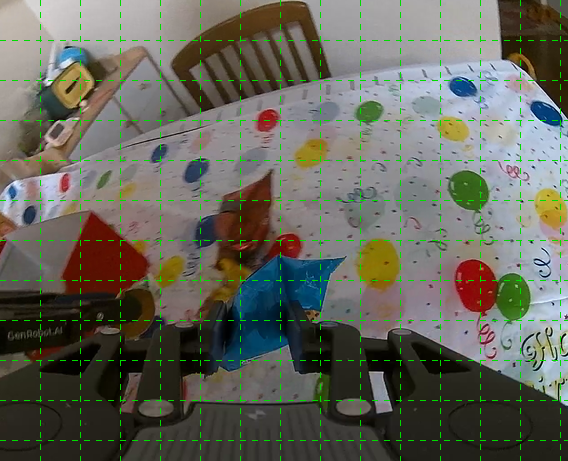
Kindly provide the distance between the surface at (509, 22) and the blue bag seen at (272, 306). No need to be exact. 2.67 metres
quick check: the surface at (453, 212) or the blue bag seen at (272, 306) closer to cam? the blue bag seen at (272, 306)
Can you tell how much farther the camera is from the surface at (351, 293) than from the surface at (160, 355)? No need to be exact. 0.21 metres
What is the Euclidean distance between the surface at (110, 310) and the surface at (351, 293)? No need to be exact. 0.19 metres
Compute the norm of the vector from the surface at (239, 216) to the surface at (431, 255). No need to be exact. 0.17 metres
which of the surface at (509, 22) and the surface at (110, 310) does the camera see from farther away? the surface at (509, 22)
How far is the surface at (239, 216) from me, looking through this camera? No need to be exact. 0.29 metres
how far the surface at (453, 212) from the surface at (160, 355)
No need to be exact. 0.29 metres
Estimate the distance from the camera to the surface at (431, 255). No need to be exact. 0.27 metres
